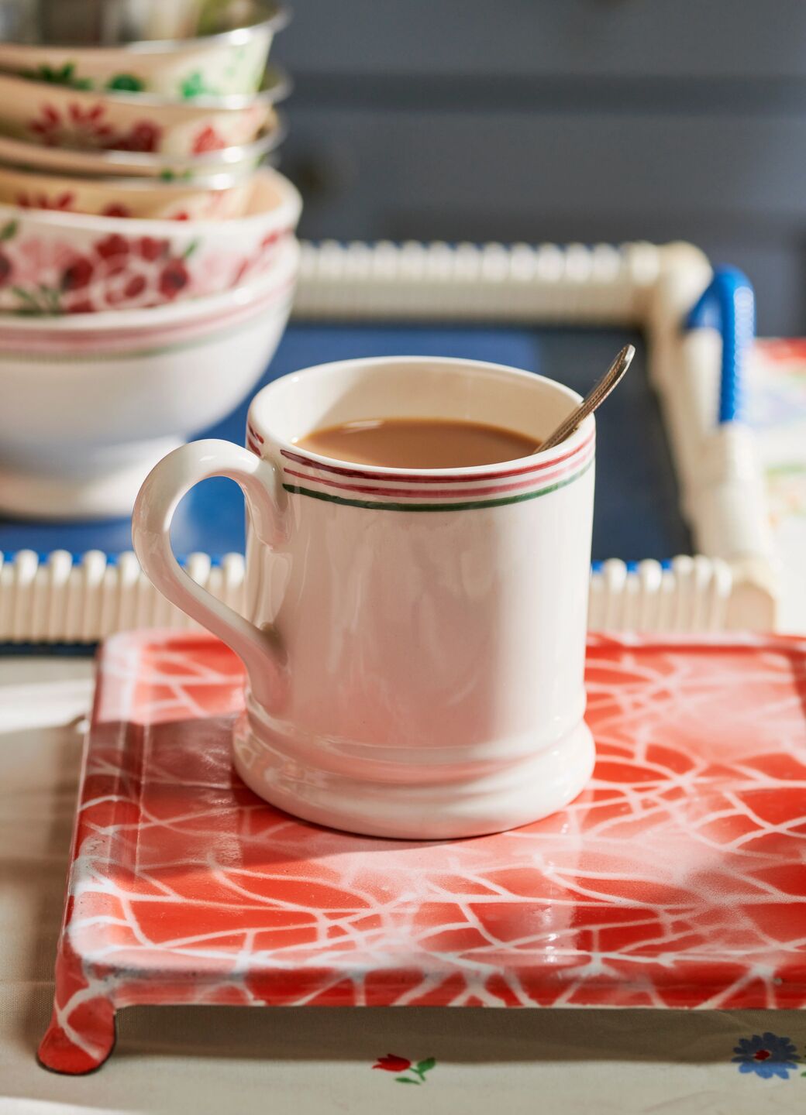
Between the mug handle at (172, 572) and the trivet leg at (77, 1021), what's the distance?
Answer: roughly 10.2 cm
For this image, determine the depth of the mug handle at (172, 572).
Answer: The depth is 49.6 cm.
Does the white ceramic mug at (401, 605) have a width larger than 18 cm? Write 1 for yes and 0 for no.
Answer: 0
